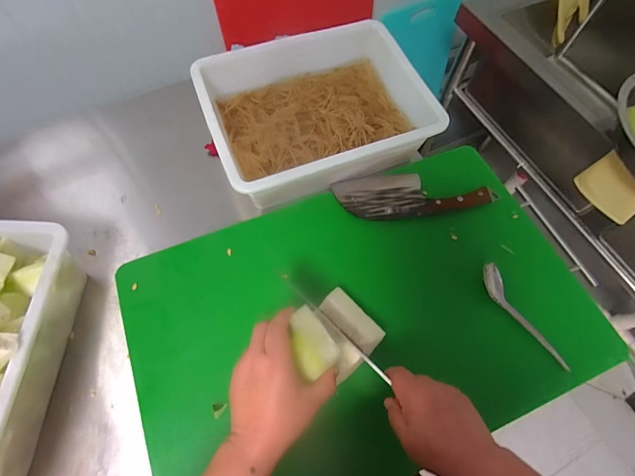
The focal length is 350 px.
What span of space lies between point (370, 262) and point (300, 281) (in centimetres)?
11.2

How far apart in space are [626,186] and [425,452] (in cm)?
71.4

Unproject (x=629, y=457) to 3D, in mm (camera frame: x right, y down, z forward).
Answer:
(1088, 765, 1230)

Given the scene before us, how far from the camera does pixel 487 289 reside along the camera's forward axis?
0.522 metres

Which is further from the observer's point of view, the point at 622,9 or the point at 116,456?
the point at 622,9

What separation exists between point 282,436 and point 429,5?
1.296 metres

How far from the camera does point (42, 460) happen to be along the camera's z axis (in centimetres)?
45.1

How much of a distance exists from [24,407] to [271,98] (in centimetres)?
57.9

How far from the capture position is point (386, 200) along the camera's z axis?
0.593m

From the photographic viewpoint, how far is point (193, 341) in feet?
1.644

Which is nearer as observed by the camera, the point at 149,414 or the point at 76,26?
the point at 149,414

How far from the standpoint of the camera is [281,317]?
0.366 meters

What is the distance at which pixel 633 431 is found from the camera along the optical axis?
1.262 metres

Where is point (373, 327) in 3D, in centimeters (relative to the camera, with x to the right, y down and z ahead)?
(7.4, 11.8, 46.7)

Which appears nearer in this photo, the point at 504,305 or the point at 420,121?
the point at 504,305

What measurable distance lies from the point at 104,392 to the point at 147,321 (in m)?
0.112

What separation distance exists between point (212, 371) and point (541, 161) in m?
1.066

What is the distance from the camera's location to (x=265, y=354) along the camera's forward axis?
1.112 feet

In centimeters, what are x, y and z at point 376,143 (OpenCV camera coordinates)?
(9.6, -15.2, 56.8)

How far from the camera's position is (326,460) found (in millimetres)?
493

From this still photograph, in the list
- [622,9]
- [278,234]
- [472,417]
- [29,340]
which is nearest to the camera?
[472,417]

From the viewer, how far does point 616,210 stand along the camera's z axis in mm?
738

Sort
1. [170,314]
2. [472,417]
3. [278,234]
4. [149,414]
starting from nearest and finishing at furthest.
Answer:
1. [472,417]
2. [149,414]
3. [170,314]
4. [278,234]
